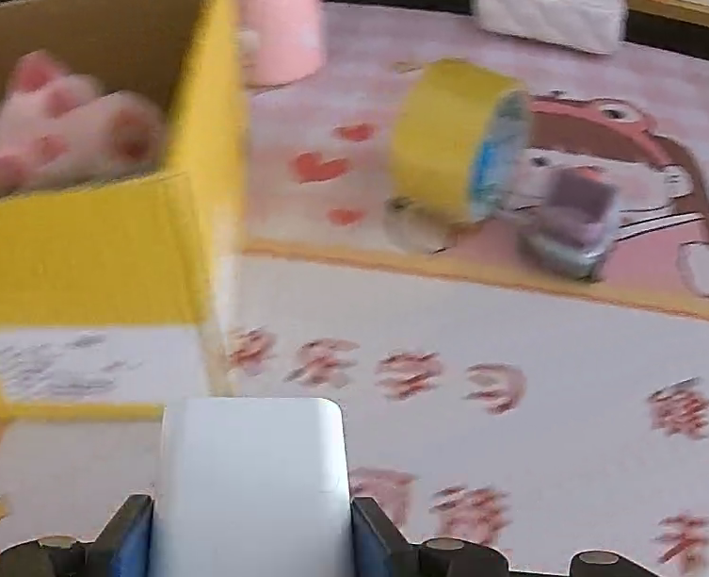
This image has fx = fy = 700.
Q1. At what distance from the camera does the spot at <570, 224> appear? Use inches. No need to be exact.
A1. 13

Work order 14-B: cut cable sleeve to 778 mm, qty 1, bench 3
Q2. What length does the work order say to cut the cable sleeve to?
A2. 778 mm

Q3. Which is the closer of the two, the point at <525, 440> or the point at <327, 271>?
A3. point at <525, 440>

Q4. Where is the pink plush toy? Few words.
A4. Inside the yellow box

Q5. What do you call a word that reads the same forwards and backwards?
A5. It's called a palindrome.

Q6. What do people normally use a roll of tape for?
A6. It's used to stick things together or seal packages.

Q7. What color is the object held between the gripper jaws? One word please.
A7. White

